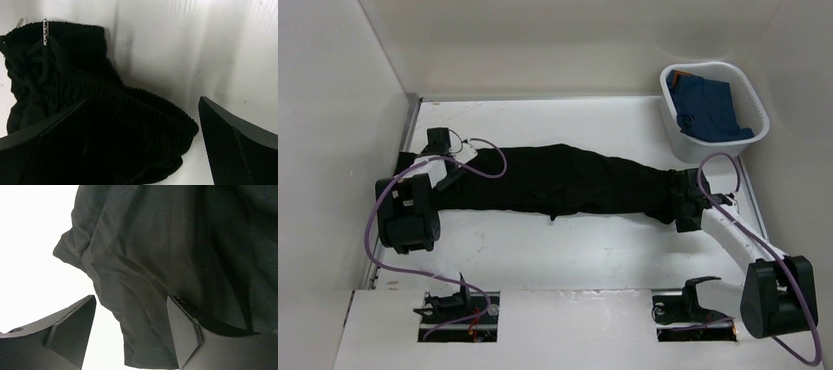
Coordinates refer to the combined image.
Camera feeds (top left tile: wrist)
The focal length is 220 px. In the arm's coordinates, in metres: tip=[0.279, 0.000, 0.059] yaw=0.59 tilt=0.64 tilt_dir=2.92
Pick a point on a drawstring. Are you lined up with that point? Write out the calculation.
Drawstring: at (45, 44)
Where the gripper would land if lowered vertically: (167, 78)
Error right in the image ≈ -0.078 m
Error up in the image ≈ 0.034 m
Image right, in the arm's axes = (cos(yaw), sin(yaw)) = (cos(0.59), sin(0.59)) = (0.831, 0.556)
Image up, in the arm's axes = (-sin(yaw), cos(yaw)) = (-0.556, 0.831)
Move = error right × image right + error up × image up = -0.078 × (0.831, 0.556) + 0.034 × (-0.556, 0.831) = (-0.084, -0.015) m
New position = tip + move = (0.279, 0.000) + (-0.084, -0.015) = (0.195, -0.015) m
Length of the move = √((-0.084)² + (-0.015)²) = 0.085 m
Lined up (within 0.02 m)? 0.085 ≥ 0.02, so no
